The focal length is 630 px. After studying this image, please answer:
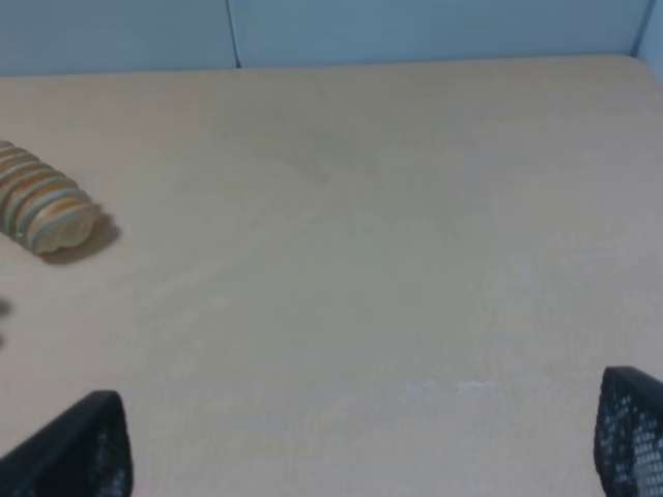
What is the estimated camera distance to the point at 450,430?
38.8 cm

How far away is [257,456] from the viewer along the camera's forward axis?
0.377 metres

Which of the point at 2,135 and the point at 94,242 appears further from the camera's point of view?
the point at 2,135

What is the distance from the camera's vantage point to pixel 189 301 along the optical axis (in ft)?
1.511

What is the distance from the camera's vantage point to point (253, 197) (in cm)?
54.3

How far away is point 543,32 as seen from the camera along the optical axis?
2.243 feet

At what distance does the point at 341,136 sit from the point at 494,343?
264 millimetres

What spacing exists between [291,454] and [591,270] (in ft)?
0.872

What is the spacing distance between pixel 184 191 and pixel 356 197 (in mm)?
149

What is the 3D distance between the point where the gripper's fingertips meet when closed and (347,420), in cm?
28.3

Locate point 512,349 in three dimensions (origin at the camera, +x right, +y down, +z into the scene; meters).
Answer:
(0.121, 0.068, 0.430)

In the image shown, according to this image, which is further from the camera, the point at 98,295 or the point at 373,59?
the point at 373,59

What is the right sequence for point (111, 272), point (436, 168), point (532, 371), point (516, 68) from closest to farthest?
point (532, 371), point (111, 272), point (436, 168), point (516, 68)

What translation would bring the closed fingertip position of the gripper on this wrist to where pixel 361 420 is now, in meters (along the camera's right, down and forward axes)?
(0.014, 0.077, 0.272)

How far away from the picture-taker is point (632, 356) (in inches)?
16.76

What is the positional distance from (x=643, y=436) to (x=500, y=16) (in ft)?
2.104

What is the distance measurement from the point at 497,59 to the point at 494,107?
0.093 meters

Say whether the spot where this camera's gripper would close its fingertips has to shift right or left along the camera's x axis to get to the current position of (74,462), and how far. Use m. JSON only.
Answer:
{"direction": "left", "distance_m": 0.043}

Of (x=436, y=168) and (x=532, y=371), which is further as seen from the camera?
(x=436, y=168)

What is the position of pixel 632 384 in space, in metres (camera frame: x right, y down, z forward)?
(0.049, 0.022, 0.105)

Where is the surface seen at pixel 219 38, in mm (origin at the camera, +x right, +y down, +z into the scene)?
(-120, -221, 666)

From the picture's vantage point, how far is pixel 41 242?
1.528 feet

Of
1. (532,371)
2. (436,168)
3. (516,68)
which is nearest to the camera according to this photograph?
(532,371)

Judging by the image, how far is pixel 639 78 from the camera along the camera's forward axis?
676 millimetres

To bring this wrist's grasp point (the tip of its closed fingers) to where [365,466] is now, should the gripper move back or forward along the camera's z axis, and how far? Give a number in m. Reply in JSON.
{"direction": "forward", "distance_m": 0.252}

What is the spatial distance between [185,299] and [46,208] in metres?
0.120

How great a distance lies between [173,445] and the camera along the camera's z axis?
0.381 meters
